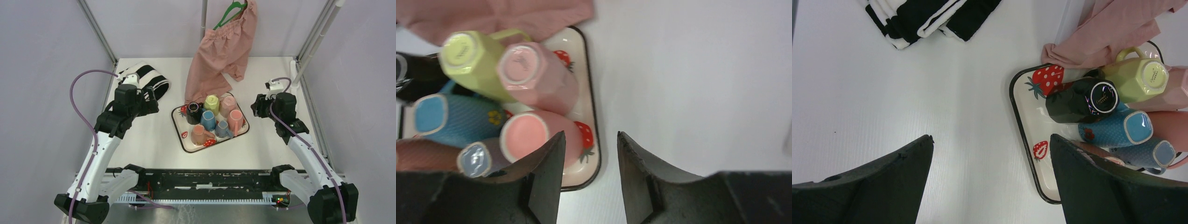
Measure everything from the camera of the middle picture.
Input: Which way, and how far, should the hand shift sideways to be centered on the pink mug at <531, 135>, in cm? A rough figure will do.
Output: 6 cm left
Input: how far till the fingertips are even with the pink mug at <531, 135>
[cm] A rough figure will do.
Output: roughly 4 cm
